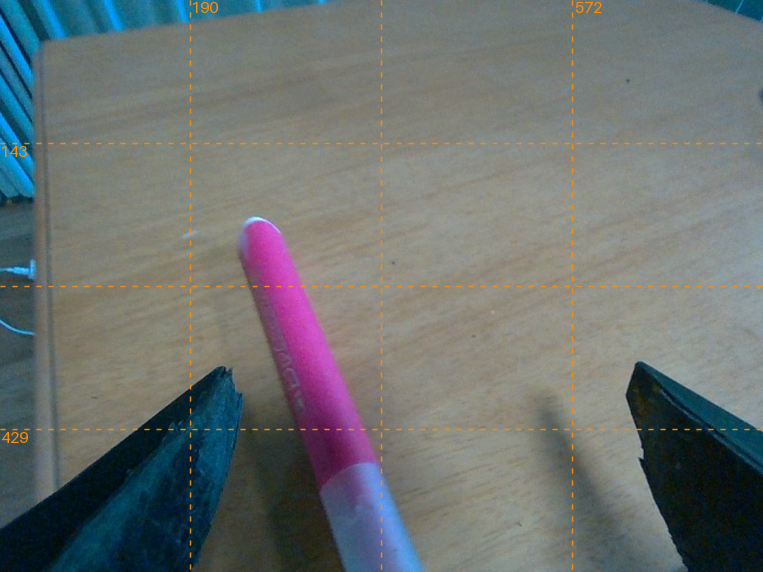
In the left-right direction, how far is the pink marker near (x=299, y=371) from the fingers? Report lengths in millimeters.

Left: 32 millimeters.

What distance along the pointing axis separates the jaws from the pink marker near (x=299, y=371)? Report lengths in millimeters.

Approximately 18 millimeters.

